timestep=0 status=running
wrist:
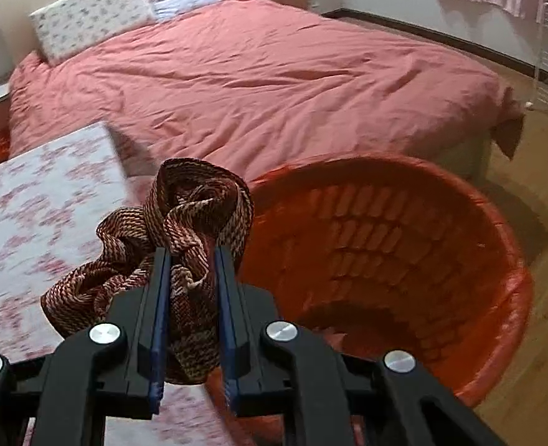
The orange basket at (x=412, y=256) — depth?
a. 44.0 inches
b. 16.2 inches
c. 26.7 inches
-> b
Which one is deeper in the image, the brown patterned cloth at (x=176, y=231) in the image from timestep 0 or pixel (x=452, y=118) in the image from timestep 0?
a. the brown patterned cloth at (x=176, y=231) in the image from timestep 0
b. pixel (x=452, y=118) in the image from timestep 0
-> b
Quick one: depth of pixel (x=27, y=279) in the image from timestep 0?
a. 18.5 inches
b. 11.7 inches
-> b
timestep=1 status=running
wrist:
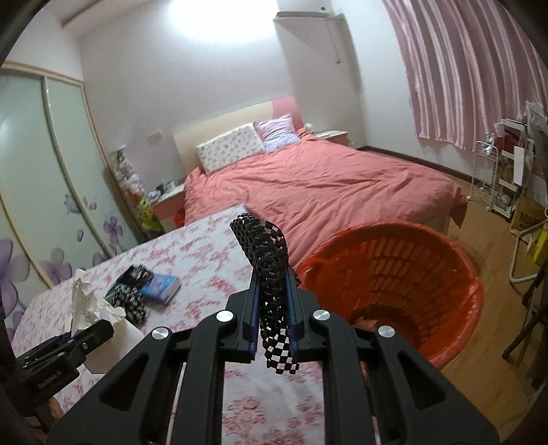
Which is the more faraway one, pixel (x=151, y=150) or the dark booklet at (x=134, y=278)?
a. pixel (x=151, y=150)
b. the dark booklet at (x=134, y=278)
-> a
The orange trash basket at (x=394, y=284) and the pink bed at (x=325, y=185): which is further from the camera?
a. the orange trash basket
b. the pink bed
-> b
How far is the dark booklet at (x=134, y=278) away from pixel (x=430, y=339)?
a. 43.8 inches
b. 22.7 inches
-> b
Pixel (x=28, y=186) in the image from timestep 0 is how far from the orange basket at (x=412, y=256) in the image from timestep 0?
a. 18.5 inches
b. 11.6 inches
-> a
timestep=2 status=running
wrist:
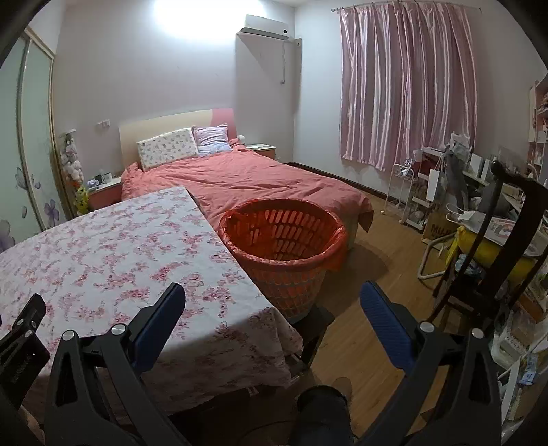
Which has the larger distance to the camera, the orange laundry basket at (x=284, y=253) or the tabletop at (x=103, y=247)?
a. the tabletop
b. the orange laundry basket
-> b
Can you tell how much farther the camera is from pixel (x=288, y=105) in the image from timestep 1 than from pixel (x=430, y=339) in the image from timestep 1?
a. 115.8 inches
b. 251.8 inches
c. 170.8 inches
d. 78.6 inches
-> d
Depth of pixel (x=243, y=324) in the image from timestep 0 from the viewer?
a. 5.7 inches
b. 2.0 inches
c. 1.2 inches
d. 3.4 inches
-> d
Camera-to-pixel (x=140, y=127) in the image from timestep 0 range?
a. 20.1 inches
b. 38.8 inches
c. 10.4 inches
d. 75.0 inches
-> b
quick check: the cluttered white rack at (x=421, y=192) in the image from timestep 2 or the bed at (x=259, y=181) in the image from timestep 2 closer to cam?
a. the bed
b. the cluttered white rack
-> a
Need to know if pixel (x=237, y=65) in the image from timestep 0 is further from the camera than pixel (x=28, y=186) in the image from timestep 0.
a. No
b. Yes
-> b
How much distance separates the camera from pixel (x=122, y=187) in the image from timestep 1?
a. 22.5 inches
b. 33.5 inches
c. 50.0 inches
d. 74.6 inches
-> d
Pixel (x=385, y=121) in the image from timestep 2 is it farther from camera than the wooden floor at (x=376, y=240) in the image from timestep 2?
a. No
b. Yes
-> b
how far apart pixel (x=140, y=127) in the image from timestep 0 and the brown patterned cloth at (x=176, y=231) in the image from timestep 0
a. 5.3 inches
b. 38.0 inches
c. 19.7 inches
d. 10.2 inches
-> b
